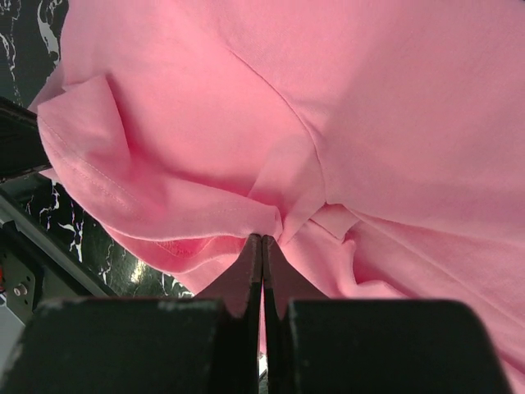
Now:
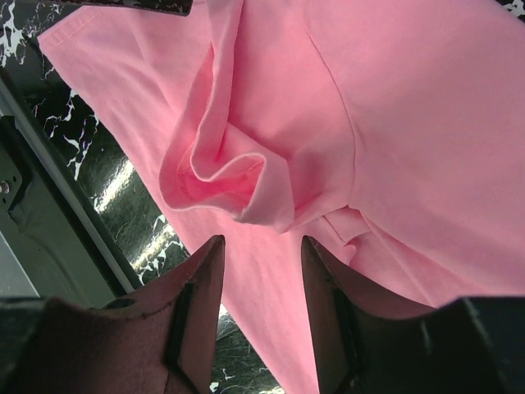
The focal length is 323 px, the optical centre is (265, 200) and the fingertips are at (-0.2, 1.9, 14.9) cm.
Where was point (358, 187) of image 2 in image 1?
[329, 181]
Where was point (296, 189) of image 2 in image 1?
[273, 204]
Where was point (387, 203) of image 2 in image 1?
[365, 187]
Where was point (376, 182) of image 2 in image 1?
[346, 169]
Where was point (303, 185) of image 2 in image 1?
[277, 197]
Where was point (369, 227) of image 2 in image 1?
[357, 217]
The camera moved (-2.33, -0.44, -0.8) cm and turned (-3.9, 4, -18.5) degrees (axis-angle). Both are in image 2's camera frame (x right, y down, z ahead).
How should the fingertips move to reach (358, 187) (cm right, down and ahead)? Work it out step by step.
Match in image 1: (329, 181)
Lens distortion: small
With the camera's turn undone = (329, 181) rotated by (3.9, -4, 18.5) degrees = (313, 177)
Parallax in x = 313 - 358 = -45 px
Pixels from centre = 313 - 265 = 48 px
Depth = (focal length * move right - pixels from centre * move ahead) / parallax = (323 * (-2.33) - 48 * (-0.8)) / (-45) = (-752.59 - (-38.4)) / (-45) = -714.19 / (-45) = 15.9 cm
Right of the camera = (x - centre x) * depth / focal length = (358 - 265) * 15.9 / 323 = 4.6 cm
Down from the camera = (y - centre y) * depth / focal length = (187 - 200) * 15.9 / 323 = -0.6 cm
From the fingertips = (right, down, depth) - fingertips = (4.6, -0.6, 15.9) - (-0.2, 1.9, 14.9) = (4.8, -2.5, 1.0) cm
Between the fingers? no
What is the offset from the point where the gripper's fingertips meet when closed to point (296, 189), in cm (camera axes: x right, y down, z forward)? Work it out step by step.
Match in image 1: (273, 204)
Lens distortion: small
With the camera's turn undone = (273, 204) rotated by (3.9, -4, 18.5) degrees = (253, 181)
Parallax in x = 253 - 296 = -43 px
Pixels from centre = 253 - 265 = -12 px
Depth = (focal length * move right - pixels from centre * move ahead) / parallax = (323 * (-2.33) - (-12) * (-0.8)) / (-43) = (-752.59 - 9.6) / (-43) = -762.19 / (-43) = 17.7 cm
Right of the camera = (x - centre x) * depth / focal length = (296 - 265) * 17.7 / 323 = 1.7 cm
Down from the camera = (y - centre y) * depth / focal length = (189 - 200) * 17.7 / 323 = -0.6 cm
From the fingertips = (right, down, depth) - fingertips = (1.7, -0.6, 17.7) - (-0.2, 1.9, 14.9) = (1.9, -2.5, 2.8) cm
Between the fingers? no
